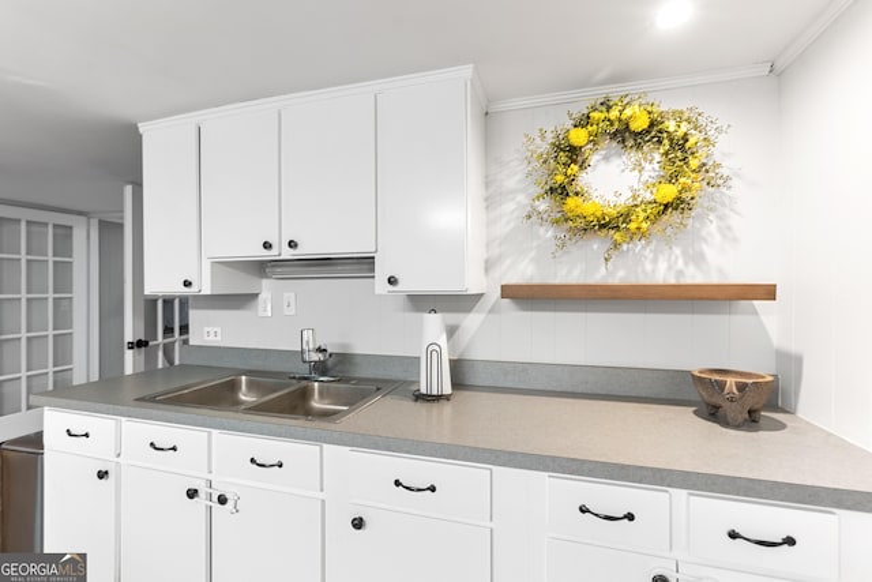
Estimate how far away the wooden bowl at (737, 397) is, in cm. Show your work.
Edge pixels: (692, 383), (775, 383)
Real span ≈ 25.3 cm
Span in pixels = 775 − 692 = 83 px
Focal length ≈ 450 px
Depth = focal length × real span ÷ span in pixels = 450 × 25.3 ÷ 83 = 137.2 cm
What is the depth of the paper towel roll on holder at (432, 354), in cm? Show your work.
Edge pixels: (433, 309), (432, 400)
Real span ≈ 34.8 cm
Span in pixels = √((433 − 432)² + (400 − 309)²) = 91 px
Depth = focal length × real span ÷ span in pixels = 450 × 34.8 ÷ 91 = 172.1 cm
